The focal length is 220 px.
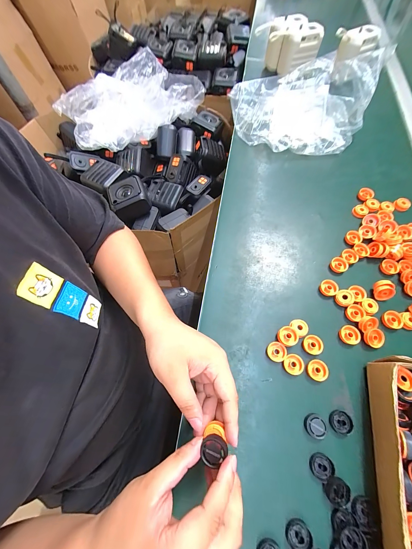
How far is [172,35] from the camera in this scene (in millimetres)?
840

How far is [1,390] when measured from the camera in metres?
0.200

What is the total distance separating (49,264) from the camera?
0.749 feet

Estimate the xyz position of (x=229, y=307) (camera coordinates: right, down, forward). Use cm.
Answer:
(3.6, 5.1, 33.5)

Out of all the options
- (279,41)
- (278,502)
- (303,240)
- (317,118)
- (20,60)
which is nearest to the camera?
(278,502)

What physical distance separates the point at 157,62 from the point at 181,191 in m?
0.443

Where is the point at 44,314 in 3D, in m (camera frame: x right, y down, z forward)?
(-0.168, 0.042, 0.226)

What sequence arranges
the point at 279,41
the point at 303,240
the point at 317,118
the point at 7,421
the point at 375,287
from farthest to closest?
the point at 279,41 > the point at 317,118 > the point at 303,240 > the point at 375,287 > the point at 7,421

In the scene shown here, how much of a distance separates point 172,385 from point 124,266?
6.83 inches

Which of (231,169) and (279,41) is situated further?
(279,41)

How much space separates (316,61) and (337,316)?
0.548m

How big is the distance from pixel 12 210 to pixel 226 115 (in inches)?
28.83

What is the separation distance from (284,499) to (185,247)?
517mm

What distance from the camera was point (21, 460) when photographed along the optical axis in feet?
0.723

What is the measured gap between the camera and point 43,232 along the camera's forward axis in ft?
0.726

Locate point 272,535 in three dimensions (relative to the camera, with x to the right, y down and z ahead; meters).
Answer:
(0.070, 0.274, 0.229)

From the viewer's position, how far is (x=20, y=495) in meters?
0.221

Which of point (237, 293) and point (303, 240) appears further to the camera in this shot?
point (303, 240)

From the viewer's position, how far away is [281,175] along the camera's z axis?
0.453 m

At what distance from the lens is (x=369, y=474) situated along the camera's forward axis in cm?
24.4

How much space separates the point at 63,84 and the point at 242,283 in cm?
236.0

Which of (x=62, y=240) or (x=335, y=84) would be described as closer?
(x=62, y=240)

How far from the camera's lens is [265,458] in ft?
0.848
